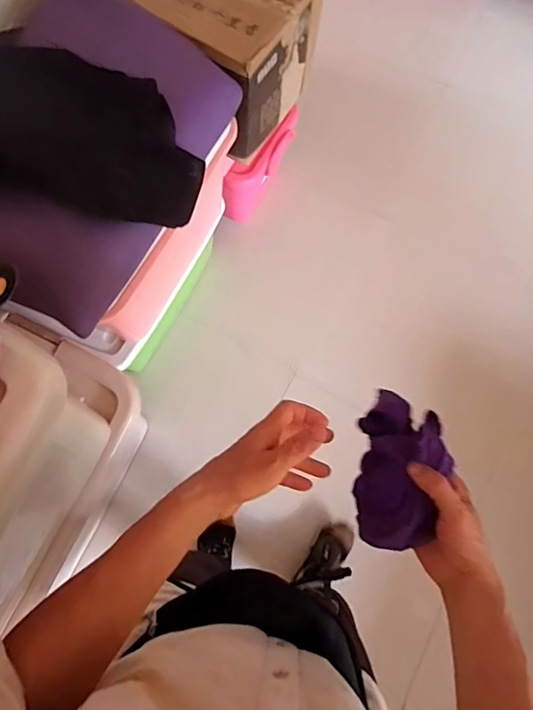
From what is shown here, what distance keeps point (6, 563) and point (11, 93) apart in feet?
2.115

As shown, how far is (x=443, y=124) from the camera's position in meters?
2.113

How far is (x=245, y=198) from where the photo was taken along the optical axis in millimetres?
1271

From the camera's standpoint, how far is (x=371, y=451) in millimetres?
515

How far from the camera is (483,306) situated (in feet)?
7.192

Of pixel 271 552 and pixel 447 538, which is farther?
pixel 271 552

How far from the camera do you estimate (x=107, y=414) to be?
2.945 feet

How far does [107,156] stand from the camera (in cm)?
62.4

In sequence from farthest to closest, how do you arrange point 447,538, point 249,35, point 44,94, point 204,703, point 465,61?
1. point 465,61
2. point 249,35
3. point 44,94
4. point 447,538
5. point 204,703

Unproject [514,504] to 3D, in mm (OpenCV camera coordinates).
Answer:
(1016, 607, 2085)

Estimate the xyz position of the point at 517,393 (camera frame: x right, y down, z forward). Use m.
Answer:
(1.056, 0.152, 2.092)

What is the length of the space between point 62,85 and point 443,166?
2.010 m

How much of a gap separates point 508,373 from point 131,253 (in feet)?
6.279

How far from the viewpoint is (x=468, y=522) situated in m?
0.465

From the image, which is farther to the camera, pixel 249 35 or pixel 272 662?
pixel 249 35

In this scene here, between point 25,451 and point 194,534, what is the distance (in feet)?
0.646

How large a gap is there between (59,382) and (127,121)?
1.217 feet

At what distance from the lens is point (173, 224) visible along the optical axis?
718mm

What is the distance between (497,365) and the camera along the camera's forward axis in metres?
2.162

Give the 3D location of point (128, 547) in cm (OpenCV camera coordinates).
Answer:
(-11.4, 15.6, 39.7)

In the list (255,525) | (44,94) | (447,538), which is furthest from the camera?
(255,525)

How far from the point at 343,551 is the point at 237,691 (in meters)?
0.950

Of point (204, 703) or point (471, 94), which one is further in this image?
point (471, 94)
